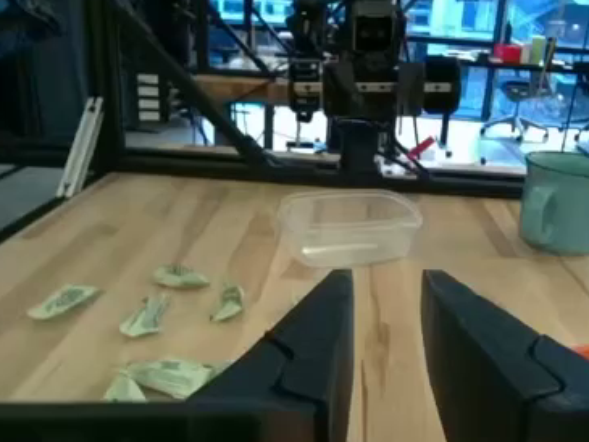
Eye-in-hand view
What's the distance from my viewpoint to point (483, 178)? 0.771 metres.
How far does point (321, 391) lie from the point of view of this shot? 0.062 metres.
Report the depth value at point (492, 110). 4.085 metres.
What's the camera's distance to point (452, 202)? 0.722 metres.
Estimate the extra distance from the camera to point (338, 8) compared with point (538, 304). 0.163 metres.
